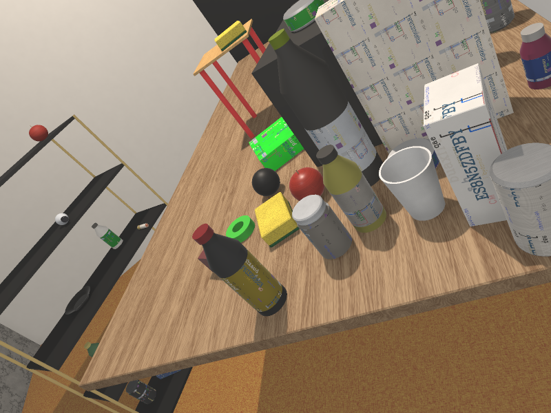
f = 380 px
In this image, the depth of the spot at (345, 183) is roughly 56.4 cm.
In this image, the depth of the box at (408, 56) is roughly 58.9 cm.
In this image, the depth of the bottle at (241, 271) is roughly 56.6 cm.
